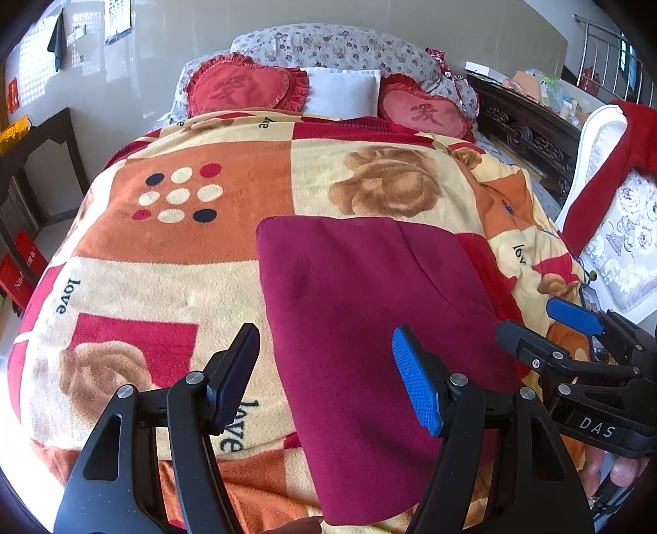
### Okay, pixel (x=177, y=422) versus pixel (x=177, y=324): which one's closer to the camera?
Pixel (x=177, y=422)

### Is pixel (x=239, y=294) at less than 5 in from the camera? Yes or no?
No

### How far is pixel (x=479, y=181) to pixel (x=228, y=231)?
Roughly 23.1 in

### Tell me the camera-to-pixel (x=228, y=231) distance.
Roughly 12.0 in

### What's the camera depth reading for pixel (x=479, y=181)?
Roughly 20.8 in

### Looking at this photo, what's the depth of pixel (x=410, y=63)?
Roughly 29.7 in

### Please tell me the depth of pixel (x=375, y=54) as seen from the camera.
Roughly 28.5 in

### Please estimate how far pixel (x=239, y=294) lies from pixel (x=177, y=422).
Roughly 8.0 in

